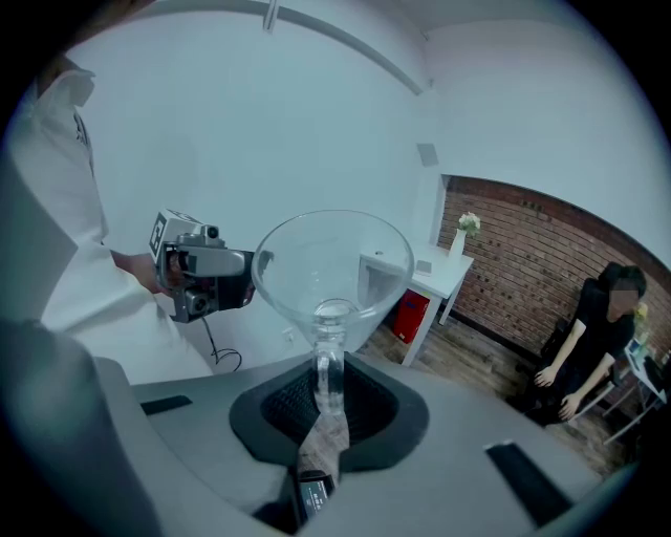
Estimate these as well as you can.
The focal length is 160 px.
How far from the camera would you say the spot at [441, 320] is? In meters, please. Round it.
Roughly 1.34 meters from the viewpoint.
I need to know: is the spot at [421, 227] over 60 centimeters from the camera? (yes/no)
yes
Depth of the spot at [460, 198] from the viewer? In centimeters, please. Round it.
It's 112 centimeters away.
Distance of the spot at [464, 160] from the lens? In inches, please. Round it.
The camera is 35 inches from the spot at [464, 160].
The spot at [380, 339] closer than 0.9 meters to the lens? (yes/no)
no
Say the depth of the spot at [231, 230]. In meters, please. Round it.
The depth is 0.55 meters.
